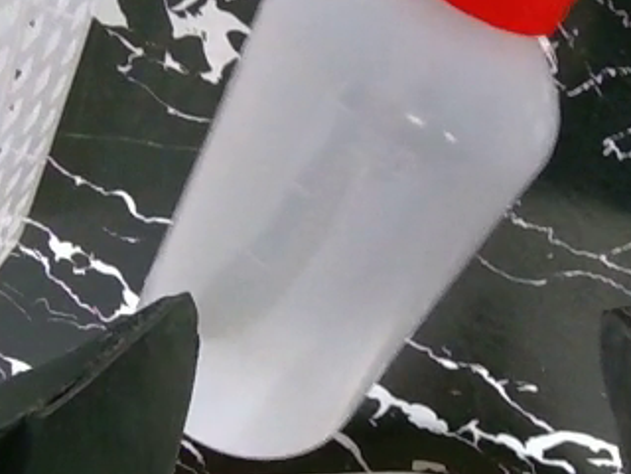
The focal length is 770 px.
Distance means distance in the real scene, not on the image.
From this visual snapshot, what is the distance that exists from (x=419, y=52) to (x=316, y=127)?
0.85 inches

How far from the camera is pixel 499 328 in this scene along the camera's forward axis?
7.74 inches

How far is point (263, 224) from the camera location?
0.14 meters

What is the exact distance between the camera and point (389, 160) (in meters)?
0.13

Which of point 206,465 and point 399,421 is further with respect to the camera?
point 206,465

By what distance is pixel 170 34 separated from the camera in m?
0.20

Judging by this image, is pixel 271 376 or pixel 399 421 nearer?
pixel 271 376

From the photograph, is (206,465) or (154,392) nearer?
(154,392)

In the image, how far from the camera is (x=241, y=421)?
0.17 meters

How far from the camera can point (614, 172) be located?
0.16 m

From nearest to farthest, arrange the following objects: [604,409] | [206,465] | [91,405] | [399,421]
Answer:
[91,405] → [604,409] → [399,421] → [206,465]

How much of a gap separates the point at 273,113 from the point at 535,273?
0.09 metres

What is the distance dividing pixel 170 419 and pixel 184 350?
0.01 m

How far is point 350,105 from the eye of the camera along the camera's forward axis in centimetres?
12.5

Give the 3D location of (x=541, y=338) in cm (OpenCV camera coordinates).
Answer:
(5.8, 2.6, 19.3)

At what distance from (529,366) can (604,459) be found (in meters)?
0.04

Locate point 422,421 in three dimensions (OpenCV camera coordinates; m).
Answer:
(0.032, 0.054, 0.224)

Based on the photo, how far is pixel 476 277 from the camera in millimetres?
192

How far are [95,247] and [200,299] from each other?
98 mm

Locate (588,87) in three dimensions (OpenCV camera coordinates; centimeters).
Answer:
(5.8, -3.2, 15.7)

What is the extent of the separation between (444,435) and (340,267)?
0.330 ft

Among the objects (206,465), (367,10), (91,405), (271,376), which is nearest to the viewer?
(91,405)

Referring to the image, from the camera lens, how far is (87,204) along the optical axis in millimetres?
237
